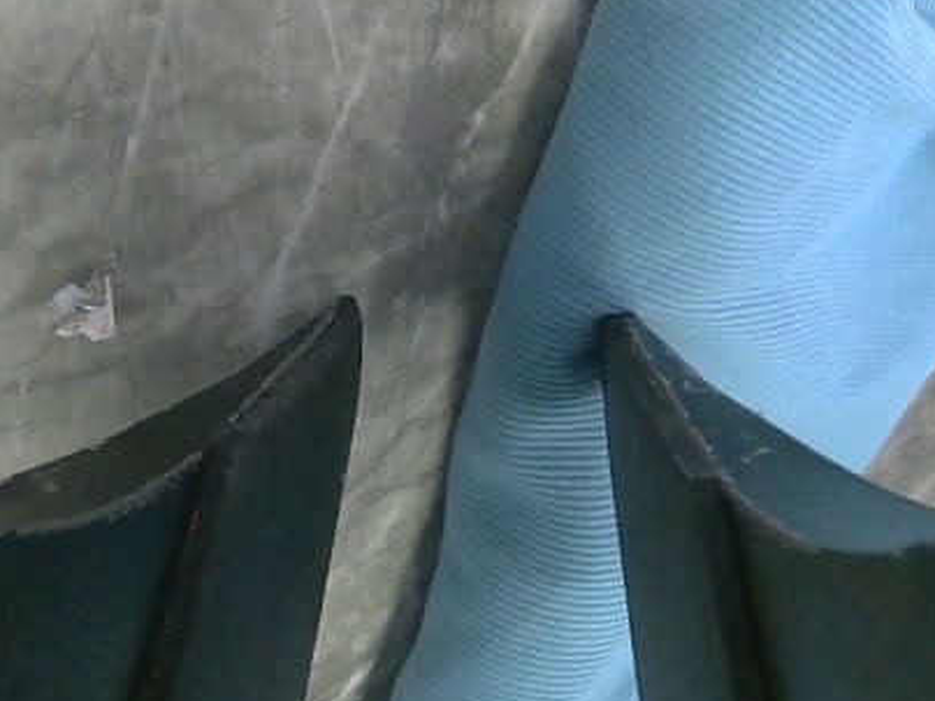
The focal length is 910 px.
how much distance between gripper fingers and the teal cloth @ (783, 177)
Measure in meters. Tell me briefly.
Answer: The teal cloth @ (783, 177) is 0.056 m away.
